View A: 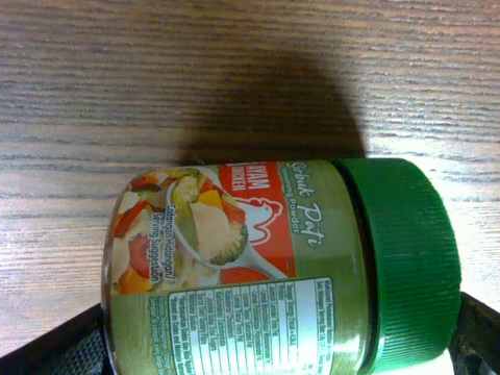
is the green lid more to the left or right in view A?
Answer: right
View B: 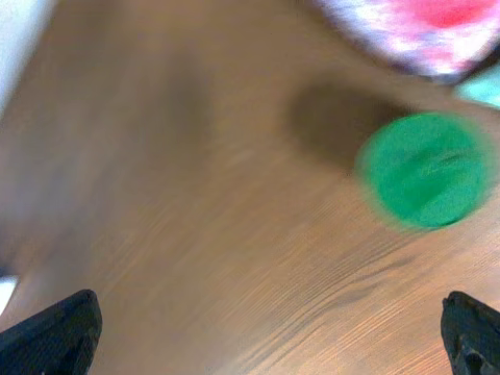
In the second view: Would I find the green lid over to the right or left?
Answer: right
